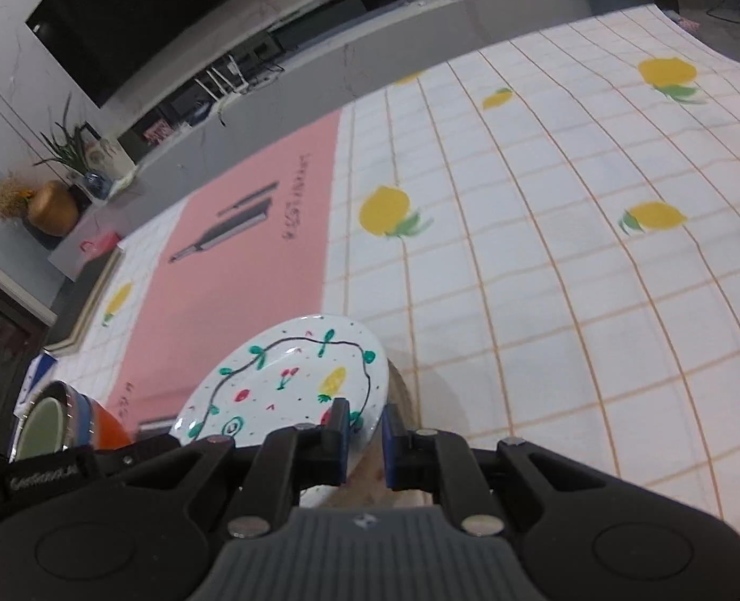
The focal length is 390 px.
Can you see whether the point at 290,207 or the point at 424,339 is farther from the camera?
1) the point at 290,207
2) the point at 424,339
1)
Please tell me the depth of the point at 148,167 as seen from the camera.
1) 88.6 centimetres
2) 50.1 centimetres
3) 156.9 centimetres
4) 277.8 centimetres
3)
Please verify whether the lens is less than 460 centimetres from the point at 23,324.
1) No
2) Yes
2)
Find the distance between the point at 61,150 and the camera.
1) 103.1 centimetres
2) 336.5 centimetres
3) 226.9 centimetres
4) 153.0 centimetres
4)
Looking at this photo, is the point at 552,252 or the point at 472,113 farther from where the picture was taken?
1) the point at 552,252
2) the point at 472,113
2)
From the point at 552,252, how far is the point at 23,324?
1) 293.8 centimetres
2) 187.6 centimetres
1)
